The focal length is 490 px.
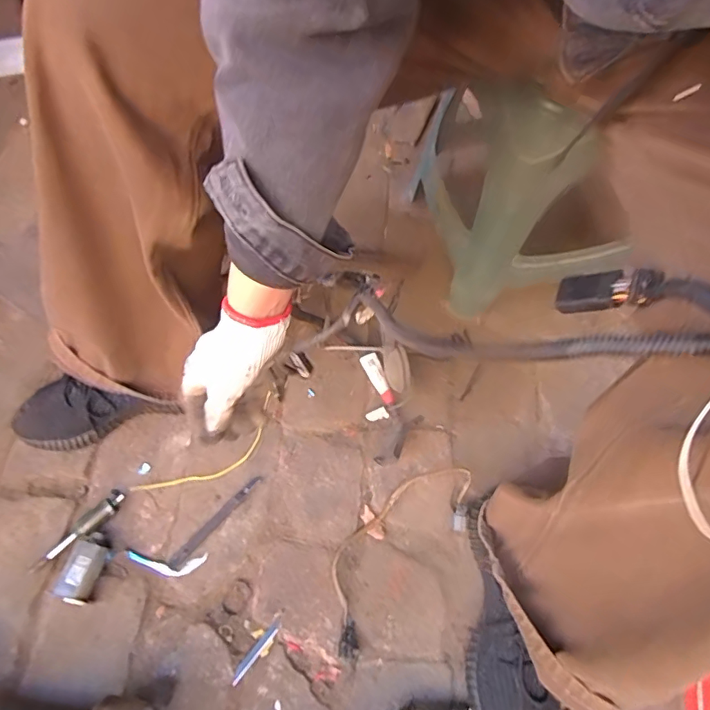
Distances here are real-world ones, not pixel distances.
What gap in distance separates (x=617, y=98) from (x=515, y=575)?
433 mm

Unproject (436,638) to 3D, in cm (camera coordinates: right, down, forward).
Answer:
(9.3, 32.4, 56.3)

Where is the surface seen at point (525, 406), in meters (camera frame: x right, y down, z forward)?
(0.245, 0.074, 0.706)

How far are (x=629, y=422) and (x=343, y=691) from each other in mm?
439

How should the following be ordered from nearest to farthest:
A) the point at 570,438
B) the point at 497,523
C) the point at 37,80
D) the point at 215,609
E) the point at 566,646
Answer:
1. the point at 37,80
2. the point at 566,646
3. the point at 497,523
4. the point at 215,609
5. the point at 570,438

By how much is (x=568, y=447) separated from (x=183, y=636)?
1.763 feet

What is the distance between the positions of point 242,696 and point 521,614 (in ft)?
1.057

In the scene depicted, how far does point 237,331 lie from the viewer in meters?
0.426

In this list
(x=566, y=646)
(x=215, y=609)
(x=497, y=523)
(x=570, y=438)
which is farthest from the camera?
(x=570, y=438)

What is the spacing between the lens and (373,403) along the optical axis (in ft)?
2.254

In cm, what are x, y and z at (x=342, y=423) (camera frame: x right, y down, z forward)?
(-1.7, 9.4, 68.1)

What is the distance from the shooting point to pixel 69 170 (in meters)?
0.411

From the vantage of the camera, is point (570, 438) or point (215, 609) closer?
point (215, 609)

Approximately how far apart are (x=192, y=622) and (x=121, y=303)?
37.0cm

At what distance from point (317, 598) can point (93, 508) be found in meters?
0.298

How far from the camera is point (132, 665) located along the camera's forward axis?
548 millimetres

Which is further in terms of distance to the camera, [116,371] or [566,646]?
[116,371]

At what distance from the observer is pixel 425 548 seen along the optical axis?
61.4cm

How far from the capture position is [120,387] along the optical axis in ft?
1.874

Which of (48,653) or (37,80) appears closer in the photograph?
(37,80)

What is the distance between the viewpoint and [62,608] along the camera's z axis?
0.568 m

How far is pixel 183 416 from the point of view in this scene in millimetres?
673

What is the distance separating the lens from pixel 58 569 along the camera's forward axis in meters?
0.582
